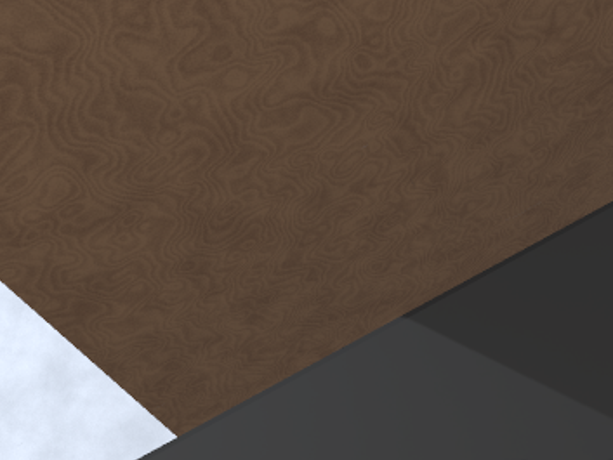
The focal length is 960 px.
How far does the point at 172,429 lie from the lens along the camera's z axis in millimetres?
867

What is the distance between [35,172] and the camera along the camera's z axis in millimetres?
504

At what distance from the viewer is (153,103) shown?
501 millimetres

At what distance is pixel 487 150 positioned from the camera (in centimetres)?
71.1

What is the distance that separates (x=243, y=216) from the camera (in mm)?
630

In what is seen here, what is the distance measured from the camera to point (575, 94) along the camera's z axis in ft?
2.308

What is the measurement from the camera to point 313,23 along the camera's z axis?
0.505 meters
